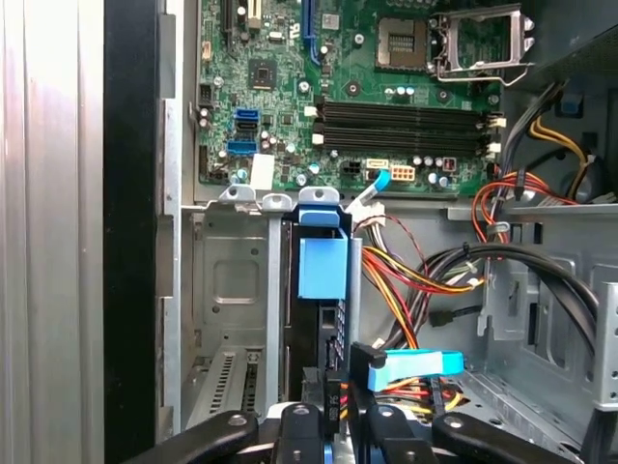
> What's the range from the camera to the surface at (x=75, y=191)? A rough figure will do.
About 31 centimeters
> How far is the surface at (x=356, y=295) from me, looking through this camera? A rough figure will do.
About 18 centimeters
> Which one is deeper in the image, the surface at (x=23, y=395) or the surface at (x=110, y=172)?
The surface at (x=23, y=395)
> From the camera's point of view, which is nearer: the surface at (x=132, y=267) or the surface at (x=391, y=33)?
The surface at (x=132, y=267)
